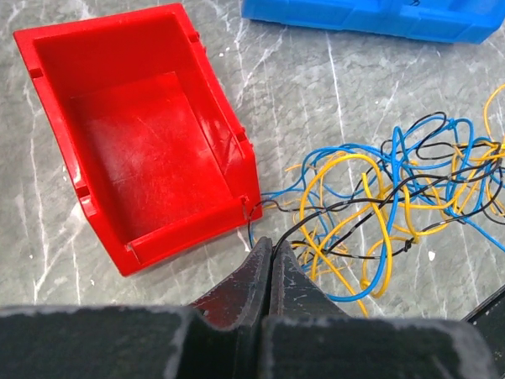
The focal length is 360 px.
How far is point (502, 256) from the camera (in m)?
0.414
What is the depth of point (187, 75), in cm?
31.9
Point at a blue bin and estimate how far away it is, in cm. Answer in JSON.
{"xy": [451, 21], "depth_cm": 40.9}
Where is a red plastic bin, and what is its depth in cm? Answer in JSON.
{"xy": [155, 144], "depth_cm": 33.0}
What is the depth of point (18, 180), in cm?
29.2
